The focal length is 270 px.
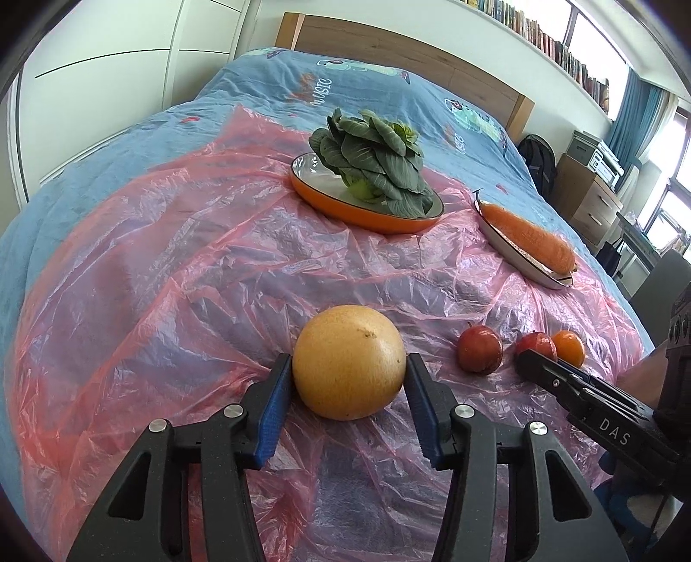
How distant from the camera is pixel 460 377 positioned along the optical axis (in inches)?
5.71

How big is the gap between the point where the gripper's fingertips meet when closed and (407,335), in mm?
44

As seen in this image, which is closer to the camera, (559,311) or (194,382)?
(194,382)

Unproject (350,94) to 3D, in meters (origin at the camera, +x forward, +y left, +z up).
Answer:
(0.706, -0.014, 0.655)

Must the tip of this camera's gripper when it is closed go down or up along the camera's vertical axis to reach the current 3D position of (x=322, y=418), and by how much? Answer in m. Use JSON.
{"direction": "down", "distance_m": 0.022}

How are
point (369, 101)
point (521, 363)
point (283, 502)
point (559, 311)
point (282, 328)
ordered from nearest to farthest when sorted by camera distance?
point (283, 502) → point (282, 328) → point (521, 363) → point (559, 311) → point (369, 101)

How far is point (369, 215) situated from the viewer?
0.211 m

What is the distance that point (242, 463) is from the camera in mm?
61

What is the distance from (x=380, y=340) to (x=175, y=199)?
19.2 centimetres

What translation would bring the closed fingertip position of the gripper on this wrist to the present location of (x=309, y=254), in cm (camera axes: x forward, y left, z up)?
(4.0, 2.4, 5.9)

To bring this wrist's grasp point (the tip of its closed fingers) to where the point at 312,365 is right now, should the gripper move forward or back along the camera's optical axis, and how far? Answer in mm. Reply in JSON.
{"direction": "back", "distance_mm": 32}

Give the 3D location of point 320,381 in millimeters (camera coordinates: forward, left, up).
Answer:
(96, 10, -34)

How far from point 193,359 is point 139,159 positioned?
296mm

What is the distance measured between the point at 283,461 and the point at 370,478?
3.8 cm

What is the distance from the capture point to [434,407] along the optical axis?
79 mm

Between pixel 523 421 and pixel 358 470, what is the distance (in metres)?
0.114

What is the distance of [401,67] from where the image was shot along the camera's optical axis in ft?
3.412

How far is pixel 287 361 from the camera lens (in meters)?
0.109

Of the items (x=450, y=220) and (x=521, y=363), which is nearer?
(x=521, y=363)

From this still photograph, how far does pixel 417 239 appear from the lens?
0.701 ft

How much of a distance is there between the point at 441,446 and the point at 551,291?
295 mm

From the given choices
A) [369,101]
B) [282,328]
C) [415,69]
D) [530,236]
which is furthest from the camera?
[415,69]

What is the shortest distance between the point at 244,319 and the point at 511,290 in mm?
228

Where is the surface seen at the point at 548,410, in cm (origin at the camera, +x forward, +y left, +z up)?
(13.6, -14.6, -8.6)

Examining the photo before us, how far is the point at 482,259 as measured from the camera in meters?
0.232

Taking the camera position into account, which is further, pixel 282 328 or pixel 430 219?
pixel 430 219

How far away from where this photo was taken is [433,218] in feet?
0.768
